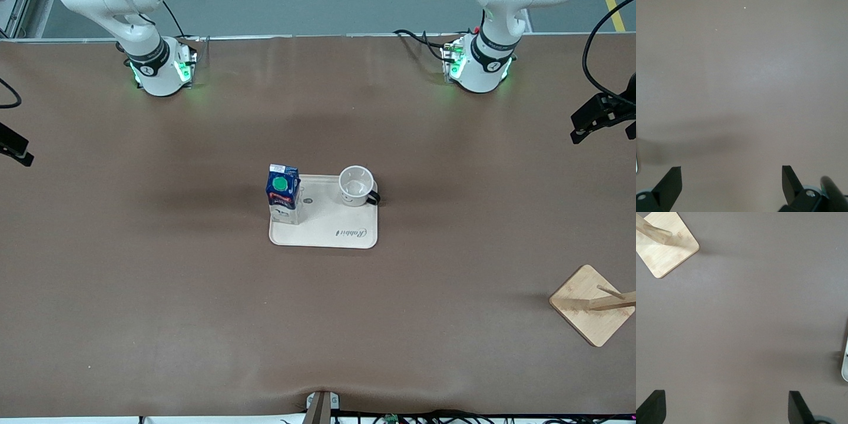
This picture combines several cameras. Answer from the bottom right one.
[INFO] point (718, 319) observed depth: 62.6 cm
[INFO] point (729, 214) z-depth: 60.0 cm
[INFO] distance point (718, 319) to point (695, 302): 8.7 cm
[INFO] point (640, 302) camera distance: 62.5 cm
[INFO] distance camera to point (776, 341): 62.8 cm
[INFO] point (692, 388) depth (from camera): 64.5 cm
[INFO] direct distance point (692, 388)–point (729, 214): 53.3 cm
